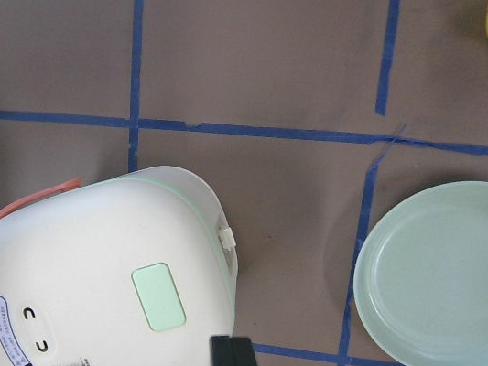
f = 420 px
Query: What's the biggest dimension of the button at pixel (x=153, y=280)? Roughly is fine.
Result: 4 cm
Query: Find the distance between the button at pixel (x=153, y=280) and the camera. Roughly is fine.
Result: 28 cm
Query: Can you tell whether the button at pixel (x=153, y=280) is broader than 6 cm? Answer yes or no.
Result: no
